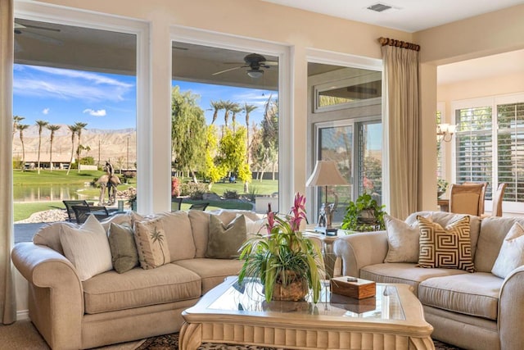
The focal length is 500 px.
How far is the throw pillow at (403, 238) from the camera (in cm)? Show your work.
Endpoints: (388, 214), (388, 262)
Actual size ≈ 39.7 cm
Size in the image = 262 − 214 = 48 px
Depth = focal length × actual size / size in the image = 500 × 39.7 / 48 = 413.5 cm
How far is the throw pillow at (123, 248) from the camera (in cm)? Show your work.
Endpoints: (115, 223), (124, 273)
Actual size ≈ 38.0 cm
Size in the image = √((124 − 115)² + (273 − 223)²) = 51 px
Depth = focal length × actual size / size in the image = 500 × 38.0 / 51 = 372.5 cm
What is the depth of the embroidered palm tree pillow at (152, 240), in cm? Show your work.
Endpoints: (146, 218), (156, 267)
Actual size ≈ 39.0 cm
Size in the image = √((156 − 146)² + (267 − 218)²) = 50 px
Depth = focal length × actual size / size in the image = 500 × 39.0 / 50 = 390.0 cm
